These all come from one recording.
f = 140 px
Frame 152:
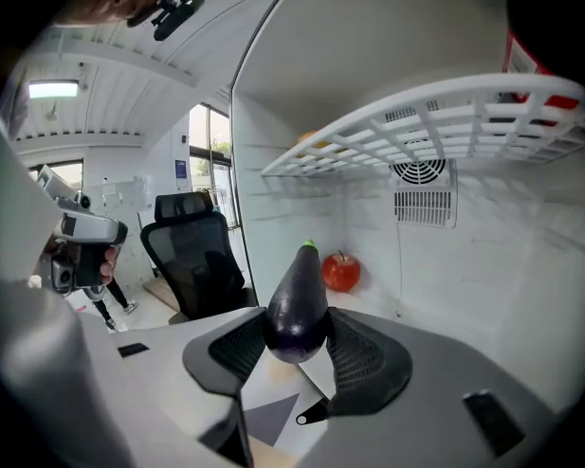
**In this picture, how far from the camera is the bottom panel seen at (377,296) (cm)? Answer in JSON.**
{"value_cm": 24.9}

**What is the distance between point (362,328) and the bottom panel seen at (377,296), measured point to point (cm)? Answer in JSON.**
{"value_cm": 23.6}

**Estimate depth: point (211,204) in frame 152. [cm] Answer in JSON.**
{"value_cm": 84.3}

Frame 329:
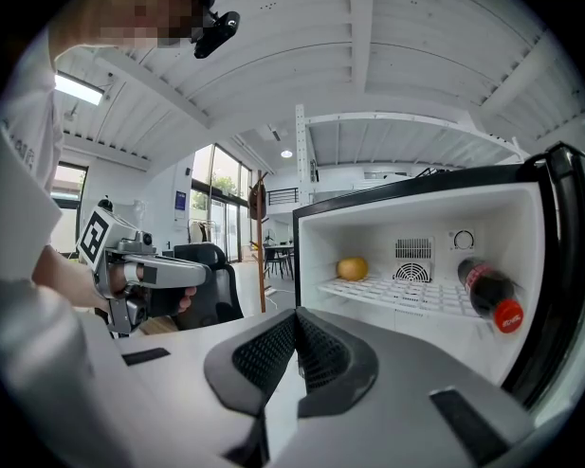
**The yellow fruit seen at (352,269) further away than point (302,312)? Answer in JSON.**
{"value": true}

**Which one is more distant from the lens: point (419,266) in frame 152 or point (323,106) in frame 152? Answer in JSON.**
{"value": "point (323,106) in frame 152"}

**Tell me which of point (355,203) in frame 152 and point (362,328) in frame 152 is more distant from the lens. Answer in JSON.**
{"value": "point (355,203) in frame 152"}

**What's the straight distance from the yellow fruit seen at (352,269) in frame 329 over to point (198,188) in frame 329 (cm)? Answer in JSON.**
{"value_cm": 449.9}

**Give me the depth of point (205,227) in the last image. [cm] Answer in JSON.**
{"value_cm": 362.9}

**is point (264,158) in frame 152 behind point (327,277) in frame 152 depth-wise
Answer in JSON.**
{"value": false}

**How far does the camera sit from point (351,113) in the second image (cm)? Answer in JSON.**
{"value_cm": 62.1}

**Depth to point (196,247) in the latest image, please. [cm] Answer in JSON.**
{"value_cm": 79.1}

